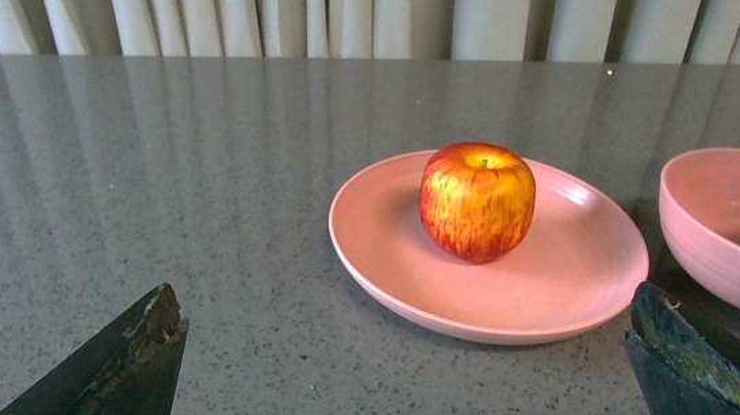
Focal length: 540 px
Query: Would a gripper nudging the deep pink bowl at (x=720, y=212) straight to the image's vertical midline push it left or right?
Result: left
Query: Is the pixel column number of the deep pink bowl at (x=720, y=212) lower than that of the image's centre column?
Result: no
